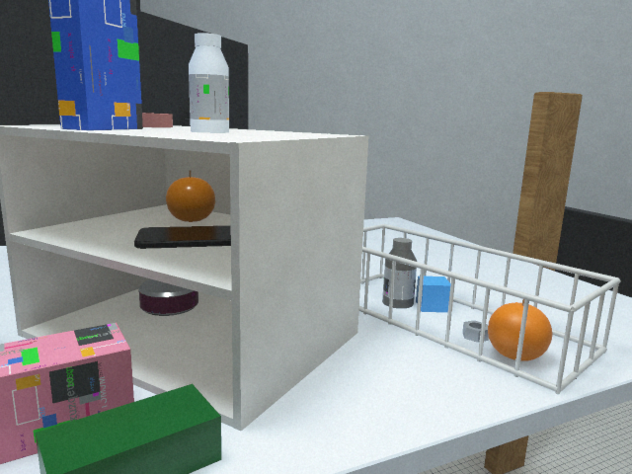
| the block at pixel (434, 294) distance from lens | 30.0 in. |
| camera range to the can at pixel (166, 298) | 27.2 in. |
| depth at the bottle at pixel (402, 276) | 30.1 in. |
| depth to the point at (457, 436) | 18.6 in. |
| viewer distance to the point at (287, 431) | 18.5 in. |
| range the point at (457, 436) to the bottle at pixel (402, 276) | 12.7 in. |
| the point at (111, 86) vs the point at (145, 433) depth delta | 6.4 in. |
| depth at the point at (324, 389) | 21.4 in. |
